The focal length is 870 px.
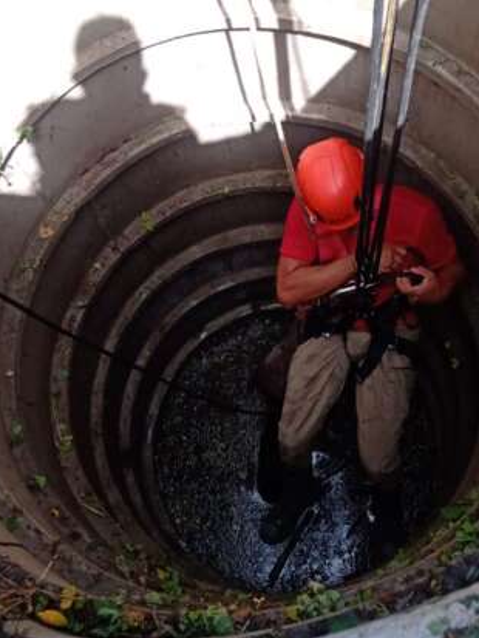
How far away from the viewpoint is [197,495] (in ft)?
22.0

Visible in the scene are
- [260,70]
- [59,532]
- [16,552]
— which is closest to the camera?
[16,552]

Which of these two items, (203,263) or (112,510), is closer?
(112,510)

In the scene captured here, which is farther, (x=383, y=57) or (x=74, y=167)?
(x=74, y=167)

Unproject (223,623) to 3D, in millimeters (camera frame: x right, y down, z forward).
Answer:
(-57, 1078, 3117)

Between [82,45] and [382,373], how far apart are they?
2.78m

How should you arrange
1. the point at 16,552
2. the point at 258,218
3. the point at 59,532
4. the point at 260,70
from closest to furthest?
1. the point at 16,552
2. the point at 59,532
3. the point at 260,70
4. the point at 258,218

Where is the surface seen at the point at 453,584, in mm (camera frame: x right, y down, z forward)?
(651, 807, 2659)

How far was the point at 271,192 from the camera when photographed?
6.65 m

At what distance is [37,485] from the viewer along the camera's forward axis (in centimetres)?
513

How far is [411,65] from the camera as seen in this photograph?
12.3ft

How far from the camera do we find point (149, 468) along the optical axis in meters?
6.83

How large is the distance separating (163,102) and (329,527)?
10.6 ft

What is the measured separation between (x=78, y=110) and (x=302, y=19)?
1.56m

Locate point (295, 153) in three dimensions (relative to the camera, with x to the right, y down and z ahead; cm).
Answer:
(42, -123, 644)

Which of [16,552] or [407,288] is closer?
[16,552]

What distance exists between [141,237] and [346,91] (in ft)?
6.02

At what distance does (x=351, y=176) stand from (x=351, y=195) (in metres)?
0.11

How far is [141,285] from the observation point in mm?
6862

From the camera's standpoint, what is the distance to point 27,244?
5.78 metres

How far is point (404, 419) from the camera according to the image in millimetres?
5619

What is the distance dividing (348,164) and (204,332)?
2.65 metres

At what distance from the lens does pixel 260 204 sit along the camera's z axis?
6835 millimetres
